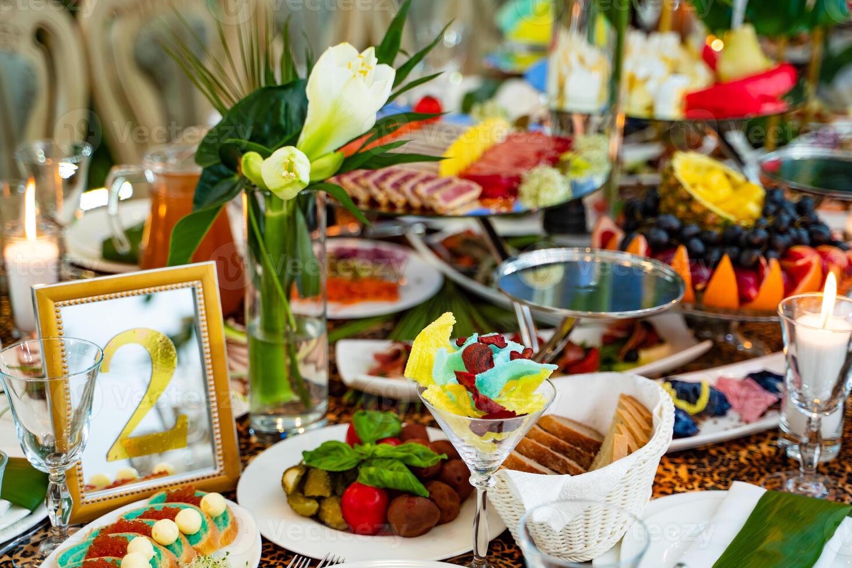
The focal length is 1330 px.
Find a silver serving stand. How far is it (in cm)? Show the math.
Pixel: (583, 288)
Opposite edges: (502, 292), (683, 282)
Size in pixels = √((683 − 502)² + (292 − 282)²) = 181 px
Actual size ≈ 18.7 cm
Depth = focal length × actual size ÷ size in pixels = 1330 × 18.7 ÷ 181 = 137.4 cm
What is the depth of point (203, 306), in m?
1.20
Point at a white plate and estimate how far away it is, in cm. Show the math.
Pixel: (590, 335)
Opposite edges: (337, 368), (708, 341)
Size in pixels = √((708 − 337)² + (368 − 341)²) = 372 px
Actual size ≈ 40.3 cm
Depth = focal length × actual size ÷ size in pixels = 1330 × 40.3 ÷ 372 = 144.1 cm
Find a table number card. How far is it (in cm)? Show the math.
Pixel: (149, 382)
Opposite edges: (136, 272), (159, 490)
Size in pixels = √((159 − 136)² + (490 − 272)²) = 219 px
Actual size ≈ 19.5 cm
Depth = focal length × actual size ÷ size in pixels = 1330 × 19.5 ÷ 219 = 118.4 cm
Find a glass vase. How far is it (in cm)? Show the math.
Pixel: (286, 312)
Opposite edges: (284, 201), (287, 434)
Size in pixels = √((287 − 284)² + (434 − 201)²) = 233 px
Actual size ≈ 22.4 cm
Depth = focal length × actual size ÷ size in pixels = 1330 × 22.4 ÷ 233 = 127.9 cm
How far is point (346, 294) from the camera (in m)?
1.60
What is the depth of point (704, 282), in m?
1.43
